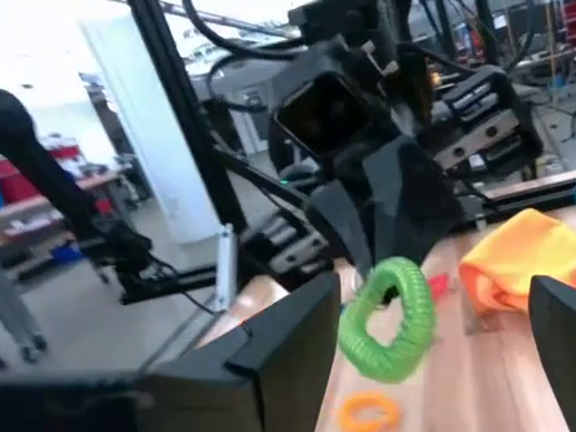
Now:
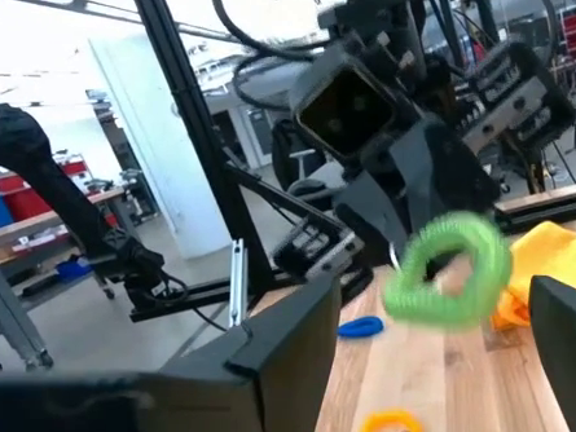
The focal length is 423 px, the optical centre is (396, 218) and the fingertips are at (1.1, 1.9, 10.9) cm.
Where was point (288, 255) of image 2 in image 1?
[256, 243]
